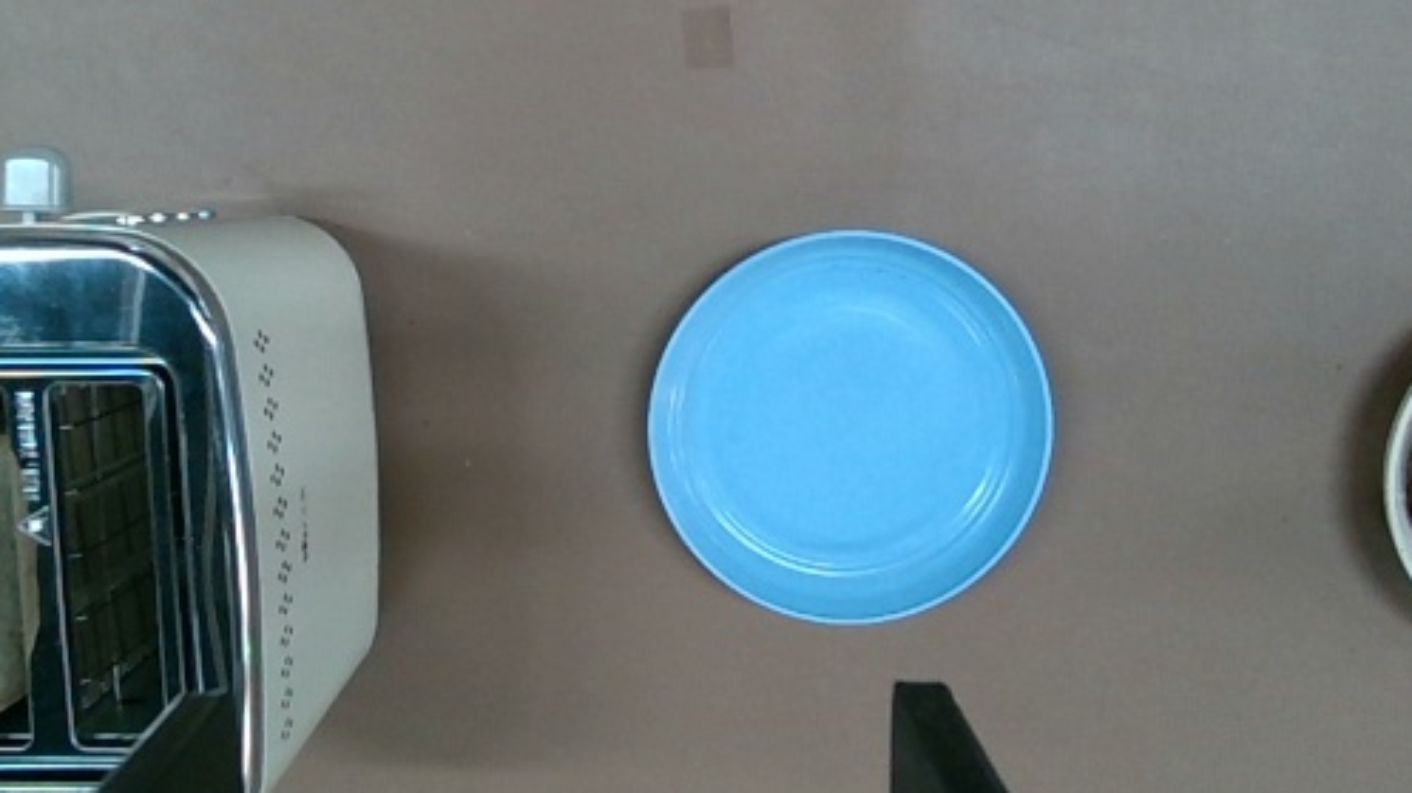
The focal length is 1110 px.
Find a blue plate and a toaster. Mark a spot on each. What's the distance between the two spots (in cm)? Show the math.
Blue plate: pixel (850, 390), depth ≈ 55.4 cm
Toaster: pixel (169, 362), depth ≈ 39.0 cm
Gap across the image ≈ 27.4 cm
Depth gap = 55.4 − 39.0 = 16.4 cm
Total distance = √(gap across the image² + depth gap²) = √(27.4² + 16.4²) = 31.9 cm
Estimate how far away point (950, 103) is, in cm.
54.5
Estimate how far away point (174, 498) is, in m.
0.398
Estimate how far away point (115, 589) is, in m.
0.429
